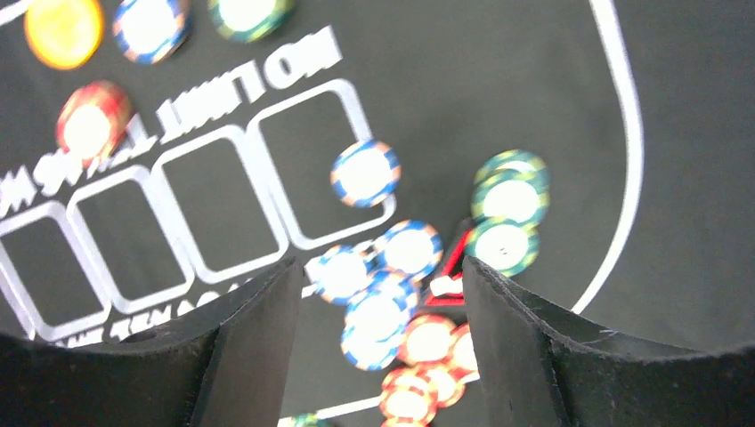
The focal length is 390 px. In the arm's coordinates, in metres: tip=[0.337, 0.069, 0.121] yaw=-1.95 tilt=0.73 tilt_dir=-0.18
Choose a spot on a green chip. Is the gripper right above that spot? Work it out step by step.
Green chip: pixel (504, 240)
Spot straight below the gripper: (408, 243)
Gap right in the picture ≈ 0.058 m
Gap up in the picture ≈ 0.005 m
Picture right, in the arm's axes = (cos(yaw), sin(yaw)) = (cos(-1.95), sin(-1.95)) = (-0.370, -0.929)
Picture up, in the arm's axes = (-sin(yaw), cos(yaw)) = (0.929, -0.370)
Move = gap right × picture right + gap up × picture up = 0.058 × (-0.370, -0.929) + 0.005 × (0.929, -0.370) = (-0.017, -0.056) m
Goal = tip + move = (0.337, 0.069) + (-0.017, -0.056) = (0.320, 0.013) m
Length of the move = √((-0.017)² + (-0.056)²) = 0.059 m
Lined up (within 0.02 m)? 0.059 ≥ 0.02, so no
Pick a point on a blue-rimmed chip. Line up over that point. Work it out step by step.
Blue-rimmed chip: pixel (365, 173)
Spot straight below the gripper: (408, 243)
Gap right in the picture ≈ -0.028 m
Gap up in the picture ≈ 0.045 m
Picture right, in the arm's axes = (cos(yaw), sin(yaw)) = (cos(-1.95), sin(-1.95)) = (-0.370, -0.929)
Picture up, in the arm's axes = (-sin(yaw), cos(yaw)) = (0.929, -0.370)
Move = gap right × picture right + gap up × picture up = -0.028 × (-0.370, -0.929) + 0.045 × (0.929, -0.370) = (0.052, 0.009) m
Goal = tip + move = (0.337, 0.069) + (0.052, 0.009) = (0.389, 0.078) m
Length of the move = √(0.052² + 0.009²) = 0.053 m
Lined up before the move (within 0.02 m)? 0.053 ≥ 0.02, so no
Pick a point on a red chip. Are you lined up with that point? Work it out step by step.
Red chip: pixel (98, 113)
Spot straight below the gripper: (408, 243)
Gap right in the picture ≈ -0.202 m
Gap up in the picture ≈ 0.084 m
Picture right, in the arm's axes = (cos(yaw), sin(yaw)) = (cos(-1.95), sin(-1.95)) = (-0.370, -0.929)
Picture up, in the arm's axes = (-sin(yaw), cos(yaw)) = (0.929, -0.370)
Move = gap right × picture right + gap up × picture up = -0.202 × (-0.370, -0.929) + 0.084 × (0.929, -0.370) = (0.153, 0.157) m
Goal = tip + move = (0.337, 0.069) + (0.153, 0.157) = (0.490, 0.226) m
Length of the move = √(0.153² + 0.157²) = 0.219 m
Lined up (within 0.02 m)? 0.219 ≥ 0.02, so no
